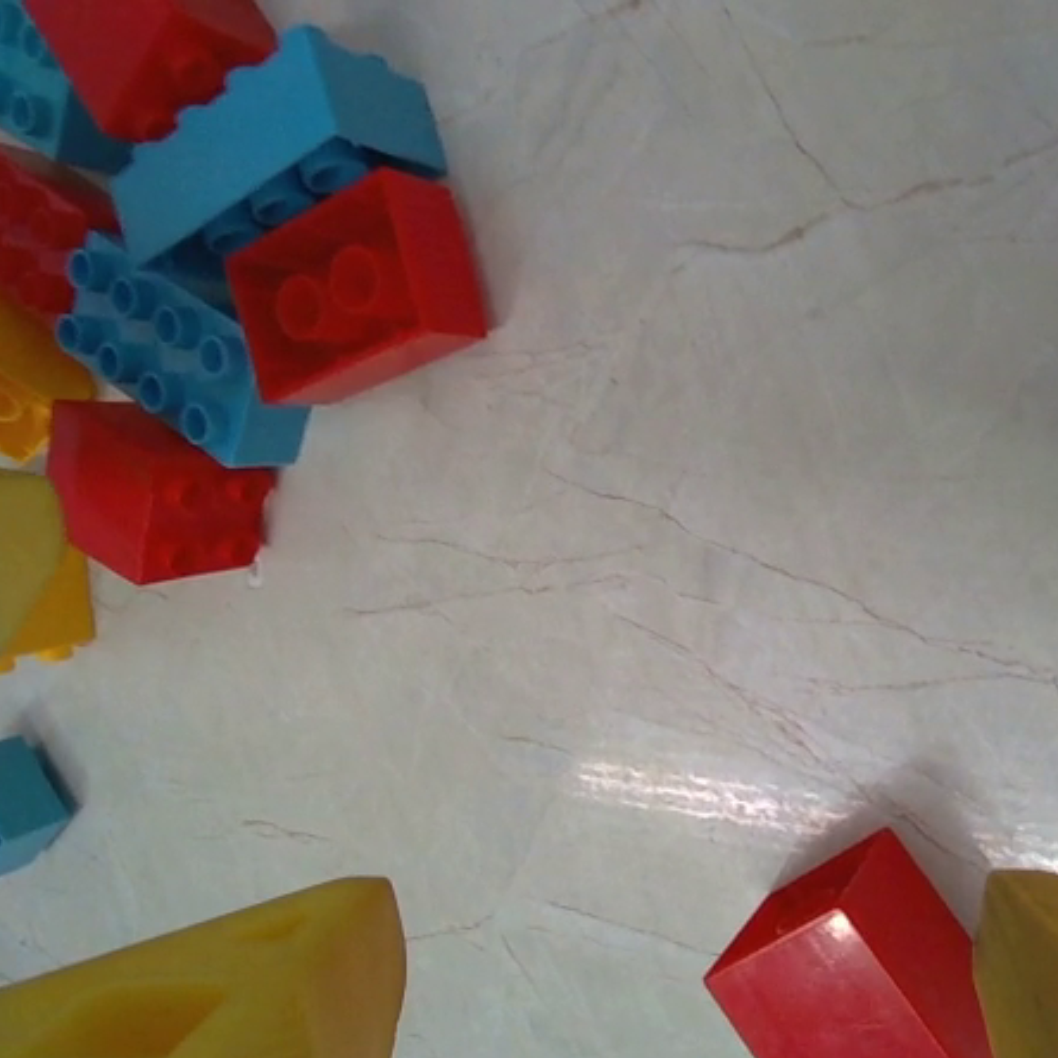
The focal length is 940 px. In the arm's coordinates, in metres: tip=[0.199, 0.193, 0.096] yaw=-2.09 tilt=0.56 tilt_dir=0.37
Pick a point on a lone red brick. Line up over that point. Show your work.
Lone red brick: pixel (861, 1002)
Going straight down, the gripper lands at: (890, 713)
Error right in the image ≈ 0.003 m
Error up in the image ≈ -0.040 m
Image right, in the arm's axes = (cos(yaw), sin(yaw)) = (cos(-2.09), sin(-2.09)) = (-0.496, -0.868)
Image up, in the arm's axes = (-sin(yaw), cos(yaw)) = (0.868, -0.496)
Move = error right * image right + error up * image up = 0.003 * (-0.496, -0.868) + (-0.040) * (0.868, -0.496) = (-0.036, 0.017) m
Goal = tip + move = (0.199, 0.193) + (-0.036, 0.017) = (0.163, 0.210) m
Distance to move = sqrt((-0.036)^2 + 0.017^2) = 0.040 m
Lined up to begin with (within 0.02 m)? 0.040 >= 0.02, so no
